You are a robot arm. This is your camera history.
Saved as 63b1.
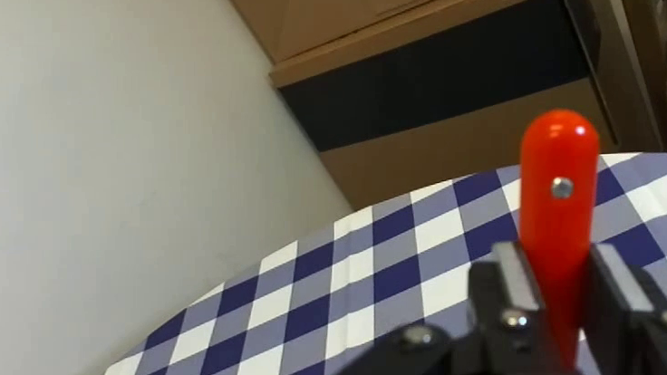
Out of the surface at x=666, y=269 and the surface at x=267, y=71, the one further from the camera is the surface at x=267, y=71.
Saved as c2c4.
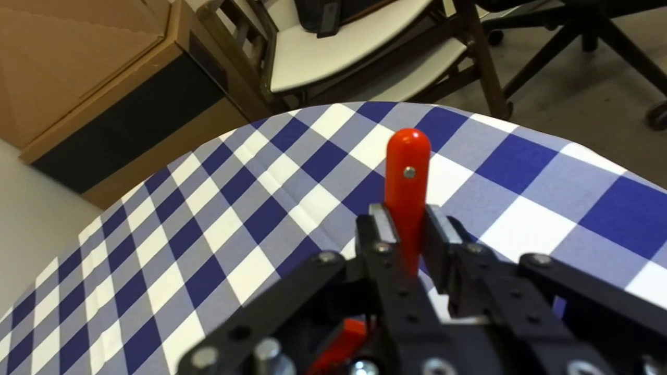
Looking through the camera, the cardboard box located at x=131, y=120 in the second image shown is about 1.066 m away.
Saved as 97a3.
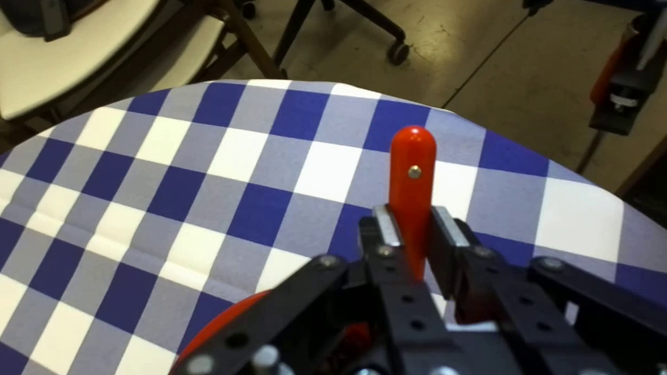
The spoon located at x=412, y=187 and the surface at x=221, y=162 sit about 0.216 m from each other.
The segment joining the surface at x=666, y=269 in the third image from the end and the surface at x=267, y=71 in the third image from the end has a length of 1.036 m.
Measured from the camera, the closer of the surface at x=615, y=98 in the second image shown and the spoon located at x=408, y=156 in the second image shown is the spoon located at x=408, y=156 in the second image shown.
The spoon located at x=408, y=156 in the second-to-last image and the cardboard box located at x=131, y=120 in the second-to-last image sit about 1.104 m from each other.
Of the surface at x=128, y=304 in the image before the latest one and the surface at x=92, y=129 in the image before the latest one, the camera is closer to the surface at x=128, y=304 in the image before the latest one.
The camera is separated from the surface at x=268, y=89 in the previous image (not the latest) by 0.876 m.
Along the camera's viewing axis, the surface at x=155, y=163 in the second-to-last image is 1.170 m out.
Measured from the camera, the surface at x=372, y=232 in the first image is 0.654 m away.
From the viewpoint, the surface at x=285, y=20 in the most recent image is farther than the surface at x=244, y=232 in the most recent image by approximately 1.139 m.
